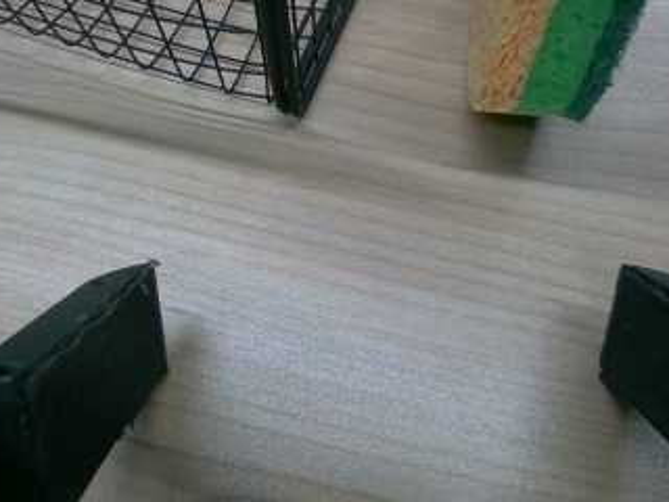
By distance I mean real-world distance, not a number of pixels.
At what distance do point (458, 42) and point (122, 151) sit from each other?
0.336ft

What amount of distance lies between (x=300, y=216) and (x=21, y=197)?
71mm

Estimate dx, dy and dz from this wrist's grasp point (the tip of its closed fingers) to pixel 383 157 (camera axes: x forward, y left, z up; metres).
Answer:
(0.006, -0.002, 0.031)

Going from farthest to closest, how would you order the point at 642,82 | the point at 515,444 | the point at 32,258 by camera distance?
the point at 642,82 → the point at 32,258 → the point at 515,444

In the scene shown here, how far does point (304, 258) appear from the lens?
106mm

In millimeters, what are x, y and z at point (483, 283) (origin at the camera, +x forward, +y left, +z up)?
(102, -34, -7)

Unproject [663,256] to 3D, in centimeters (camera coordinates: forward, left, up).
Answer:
(10.4, -7.7, -0.1)

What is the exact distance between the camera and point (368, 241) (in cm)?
10.7

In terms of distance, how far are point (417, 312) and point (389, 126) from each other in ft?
0.173

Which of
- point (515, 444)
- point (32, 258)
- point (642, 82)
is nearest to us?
point (515, 444)

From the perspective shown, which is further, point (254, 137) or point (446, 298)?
point (254, 137)

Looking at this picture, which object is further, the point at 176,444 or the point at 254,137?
the point at 254,137

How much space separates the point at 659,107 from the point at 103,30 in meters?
0.166

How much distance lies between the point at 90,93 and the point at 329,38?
0.071 meters

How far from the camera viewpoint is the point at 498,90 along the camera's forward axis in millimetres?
98

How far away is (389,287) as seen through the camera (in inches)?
4.02

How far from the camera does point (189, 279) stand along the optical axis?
0.104m

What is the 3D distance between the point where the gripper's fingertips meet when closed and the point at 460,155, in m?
0.039

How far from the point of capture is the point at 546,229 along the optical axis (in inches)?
4.24

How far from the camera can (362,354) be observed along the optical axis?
0.314ft

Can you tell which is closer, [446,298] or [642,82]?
[446,298]

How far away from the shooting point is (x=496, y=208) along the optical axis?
111 millimetres

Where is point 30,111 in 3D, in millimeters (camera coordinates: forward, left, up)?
(128, 85, 39)

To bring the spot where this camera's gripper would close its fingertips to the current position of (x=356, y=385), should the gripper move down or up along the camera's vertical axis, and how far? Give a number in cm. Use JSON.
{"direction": "down", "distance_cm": 2.1}

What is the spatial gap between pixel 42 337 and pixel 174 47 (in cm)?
10.8

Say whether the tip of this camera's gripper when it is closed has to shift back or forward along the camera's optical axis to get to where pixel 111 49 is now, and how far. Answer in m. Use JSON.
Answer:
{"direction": "forward", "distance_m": 0.026}

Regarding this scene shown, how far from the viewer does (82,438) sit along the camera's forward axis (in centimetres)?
6.1
